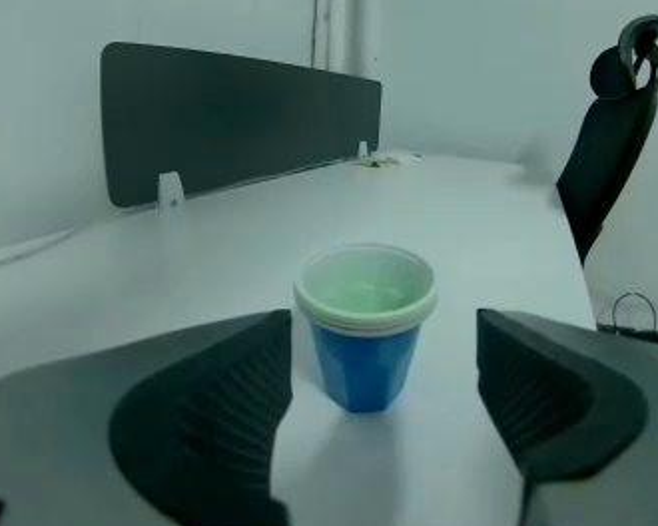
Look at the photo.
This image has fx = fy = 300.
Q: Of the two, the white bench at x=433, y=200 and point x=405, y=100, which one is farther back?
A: point x=405, y=100
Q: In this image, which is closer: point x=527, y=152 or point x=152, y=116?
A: point x=152, y=116
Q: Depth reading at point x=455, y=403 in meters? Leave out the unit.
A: 0.177
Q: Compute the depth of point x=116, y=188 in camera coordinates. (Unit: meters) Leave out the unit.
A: 0.395
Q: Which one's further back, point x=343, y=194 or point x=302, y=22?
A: point x=302, y=22
